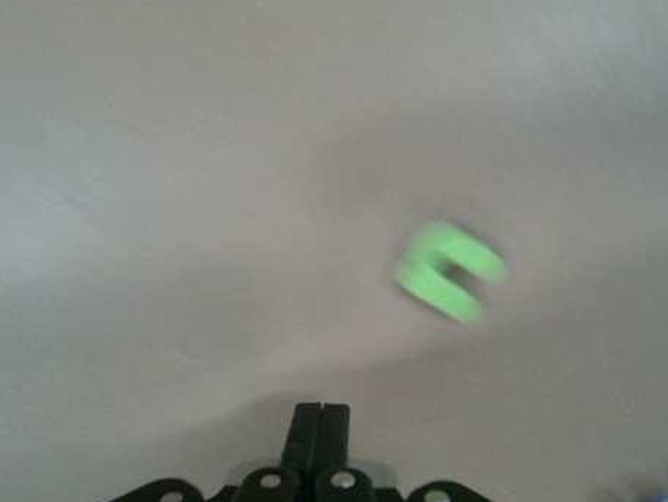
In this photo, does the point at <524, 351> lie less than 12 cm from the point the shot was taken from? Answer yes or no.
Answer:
No
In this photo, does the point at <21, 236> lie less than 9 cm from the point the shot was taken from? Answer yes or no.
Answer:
No
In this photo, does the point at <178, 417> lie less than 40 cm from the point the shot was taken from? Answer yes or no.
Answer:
Yes
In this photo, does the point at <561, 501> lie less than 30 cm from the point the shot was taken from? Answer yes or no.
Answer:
Yes
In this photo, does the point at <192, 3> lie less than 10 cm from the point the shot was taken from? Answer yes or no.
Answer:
No
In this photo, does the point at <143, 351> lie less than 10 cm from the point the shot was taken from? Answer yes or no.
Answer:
No
